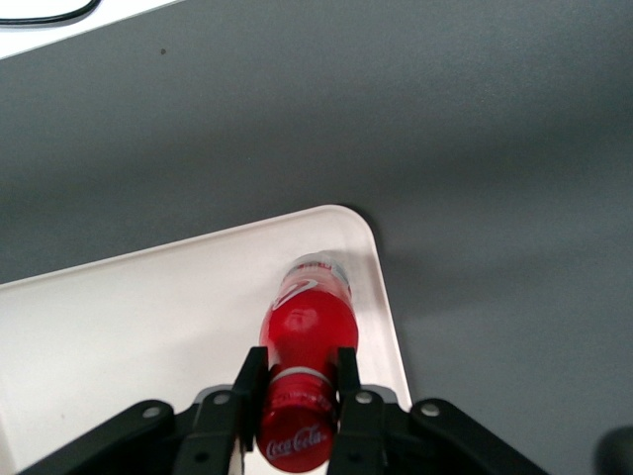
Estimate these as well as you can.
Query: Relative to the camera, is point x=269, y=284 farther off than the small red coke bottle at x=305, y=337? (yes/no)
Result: Yes.
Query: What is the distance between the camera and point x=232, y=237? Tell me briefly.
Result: Looks like 31.2 cm.
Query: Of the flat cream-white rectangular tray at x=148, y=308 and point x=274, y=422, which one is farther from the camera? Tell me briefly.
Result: The more distant is the flat cream-white rectangular tray at x=148, y=308.
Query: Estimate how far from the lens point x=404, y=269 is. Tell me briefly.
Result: Roughly 30.9 cm from the viewpoint.
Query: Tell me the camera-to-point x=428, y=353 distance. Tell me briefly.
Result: Approximately 31.6 cm.
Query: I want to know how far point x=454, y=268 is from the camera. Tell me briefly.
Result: Depth: 30.7 cm.
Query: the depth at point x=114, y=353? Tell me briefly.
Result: The depth is 32.6 cm.
